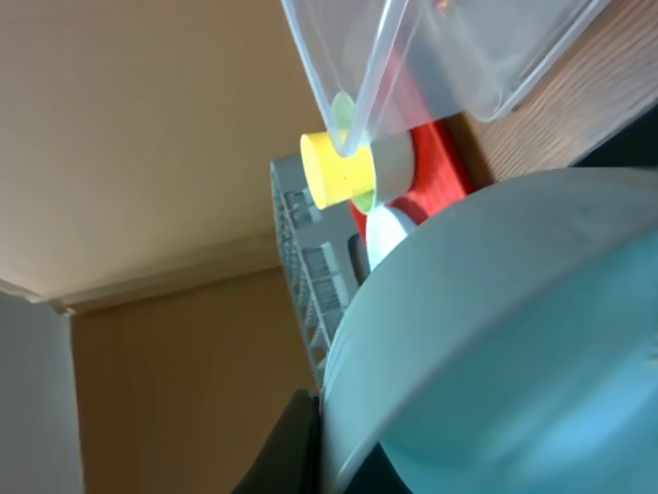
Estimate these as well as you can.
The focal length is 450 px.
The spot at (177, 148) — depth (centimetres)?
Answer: 75.3 cm, roughly.
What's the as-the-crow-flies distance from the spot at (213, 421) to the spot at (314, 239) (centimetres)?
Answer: About 72.9 cm apart.
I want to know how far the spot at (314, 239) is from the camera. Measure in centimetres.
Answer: It's about 66.7 cm away.
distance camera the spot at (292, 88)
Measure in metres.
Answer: I'd say 0.700 m.
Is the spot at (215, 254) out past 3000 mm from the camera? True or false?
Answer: False.
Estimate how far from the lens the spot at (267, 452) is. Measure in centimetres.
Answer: Around 6.5 cm.
